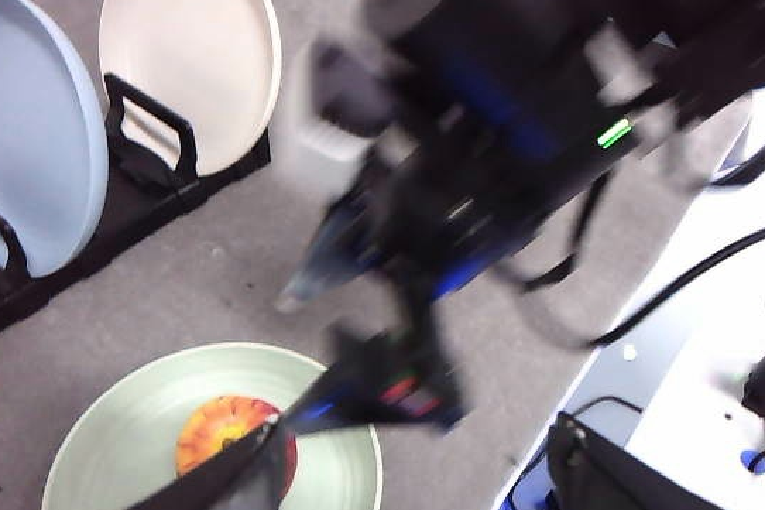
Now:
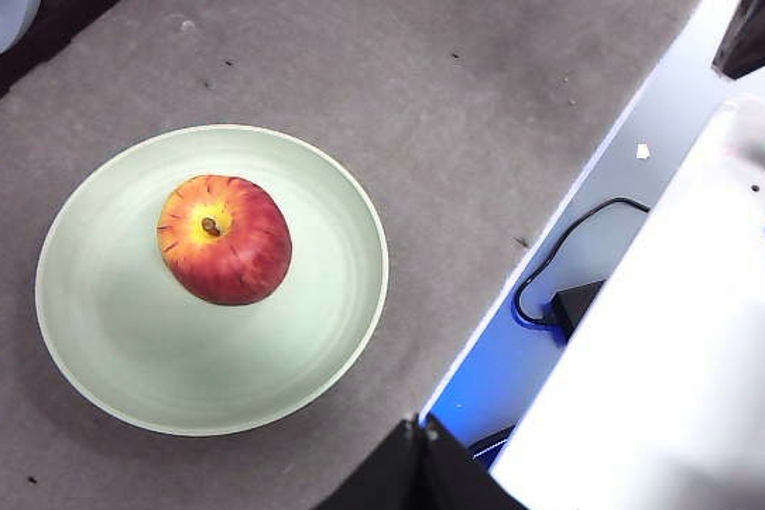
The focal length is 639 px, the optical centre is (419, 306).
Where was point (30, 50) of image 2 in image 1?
[75, 270]
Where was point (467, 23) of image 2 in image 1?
hidden
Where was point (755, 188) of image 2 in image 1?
[728, 416]
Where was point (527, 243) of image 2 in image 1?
[515, 461]
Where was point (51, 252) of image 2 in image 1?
[64, 457]
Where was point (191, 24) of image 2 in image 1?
[220, 251]
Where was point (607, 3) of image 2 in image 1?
[584, 244]
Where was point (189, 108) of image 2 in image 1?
[211, 324]
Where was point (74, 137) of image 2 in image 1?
[101, 348]
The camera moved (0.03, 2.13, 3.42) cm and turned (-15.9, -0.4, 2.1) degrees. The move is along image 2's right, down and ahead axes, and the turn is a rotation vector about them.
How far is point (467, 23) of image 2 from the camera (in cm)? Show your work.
Match in image 1: hidden, so can't triangulate
Estimated depth ≈ 49.7 cm
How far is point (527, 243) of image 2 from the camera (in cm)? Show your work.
Match in image 1: (515, 461)
Lens distortion: small
Corrected for the turn = (515, 461) rotated by (15.9, 0.4, -2.1) degrees = (519, 277)
Disparity in y = 277 - 243 = 34 px
Pixels from centre = 277 - 306 = -29 px
Depth = (focal length * move down - pixels from centre * move ahead) / disparity = (639 * 2.13 - (-29) * 3.42) / 34 = (1361.07 - (-99.18)) / 34 = 1460.25 / 34 = 42.9 cm
